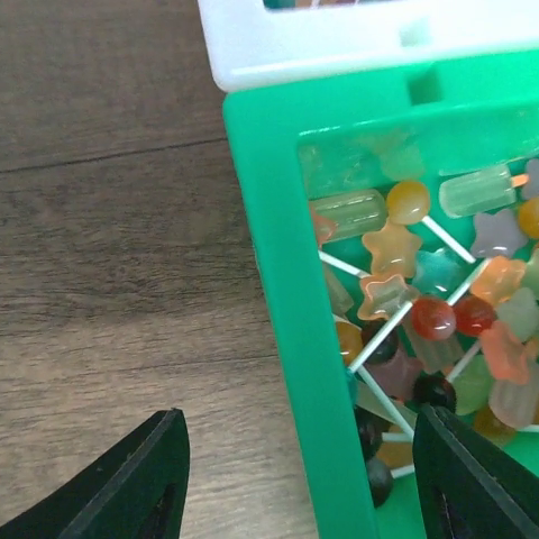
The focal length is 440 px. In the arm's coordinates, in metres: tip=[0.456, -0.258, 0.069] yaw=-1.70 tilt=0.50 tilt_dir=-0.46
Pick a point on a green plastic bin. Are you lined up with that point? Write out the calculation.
Green plastic bin: pixel (481, 111)
Going straight down, the gripper lands at: (302, 433)
Gap right in the picture ≈ 0.031 m
Gap up in the picture ≈ 0.065 m
Picture right, in the arm's axes = (cos(yaw), sin(yaw)) = (cos(-1.70), sin(-1.70)) = (-0.129, -0.992)
Picture up, in the arm's axes = (-sin(yaw), cos(yaw)) = (0.992, -0.129)
Move = gap right × picture right + gap up × picture up = 0.031 × (-0.129, -0.992) + 0.065 × (0.992, -0.129) = (0.060, -0.039) m
Target = tip + move = (0.456, -0.258) + (0.060, -0.039) = (0.516, -0.297) m
Length of the move = √(0.060² + (-0.039)²) = 0.072 m
Lined up (within 0.02 m)? 0.072 ≥ 0.02, so no
